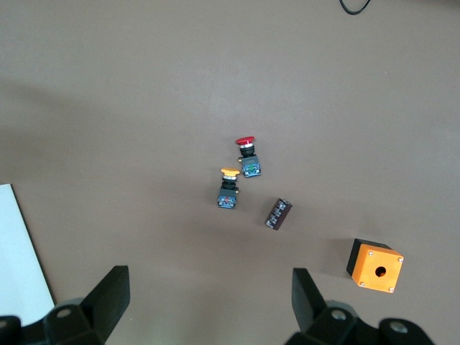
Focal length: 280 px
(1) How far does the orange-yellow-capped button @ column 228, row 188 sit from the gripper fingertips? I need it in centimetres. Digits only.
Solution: 40.4
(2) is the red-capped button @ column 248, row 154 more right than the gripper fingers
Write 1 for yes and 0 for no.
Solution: 1
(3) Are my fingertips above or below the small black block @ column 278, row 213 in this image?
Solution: below
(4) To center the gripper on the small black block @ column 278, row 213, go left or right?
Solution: right
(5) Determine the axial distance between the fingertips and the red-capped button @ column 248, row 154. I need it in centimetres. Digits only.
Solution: 40.1
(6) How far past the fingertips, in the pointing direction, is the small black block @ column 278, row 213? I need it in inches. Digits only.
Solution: 15.6
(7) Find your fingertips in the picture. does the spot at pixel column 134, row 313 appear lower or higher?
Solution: lower
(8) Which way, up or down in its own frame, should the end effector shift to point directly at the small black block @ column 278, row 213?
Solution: down
